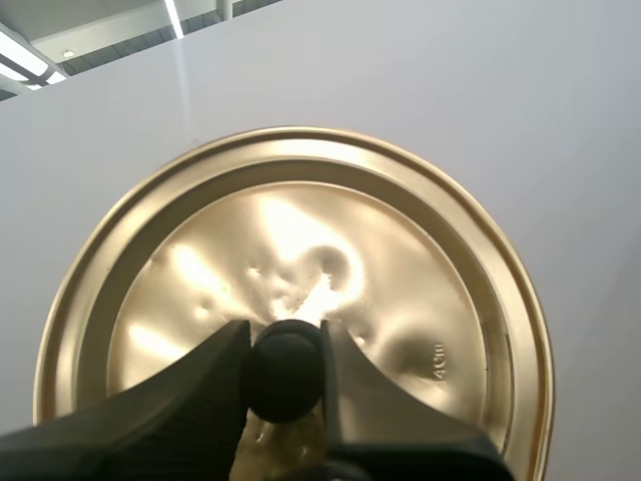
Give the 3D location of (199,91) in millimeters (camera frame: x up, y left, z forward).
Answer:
(167, 144, 438)

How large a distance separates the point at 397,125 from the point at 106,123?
0.32 meters

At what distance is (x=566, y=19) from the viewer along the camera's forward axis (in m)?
0.46

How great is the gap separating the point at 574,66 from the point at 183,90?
453 millimetres

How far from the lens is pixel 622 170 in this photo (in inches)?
17.01

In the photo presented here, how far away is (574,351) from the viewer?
44.0cm

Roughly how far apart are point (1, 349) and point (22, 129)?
0.759 ft

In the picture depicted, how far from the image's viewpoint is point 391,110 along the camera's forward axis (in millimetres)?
437

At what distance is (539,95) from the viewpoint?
442 mm

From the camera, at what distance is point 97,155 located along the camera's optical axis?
1.378 feet

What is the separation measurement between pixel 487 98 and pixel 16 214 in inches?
20.76

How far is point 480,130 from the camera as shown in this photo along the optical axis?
0.43 meters

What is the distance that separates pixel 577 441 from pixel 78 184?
63.9cm

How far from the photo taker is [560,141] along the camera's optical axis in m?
0.43

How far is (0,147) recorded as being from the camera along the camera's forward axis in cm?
41.2

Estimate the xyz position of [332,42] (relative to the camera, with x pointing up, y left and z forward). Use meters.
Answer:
(0.231, -0.005, 0.454)

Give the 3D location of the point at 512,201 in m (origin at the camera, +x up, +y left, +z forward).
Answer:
(0.040, -0.197, 0.414)

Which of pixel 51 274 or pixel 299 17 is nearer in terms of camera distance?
pixel 51 274

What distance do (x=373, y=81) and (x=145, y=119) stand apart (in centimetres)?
25.9
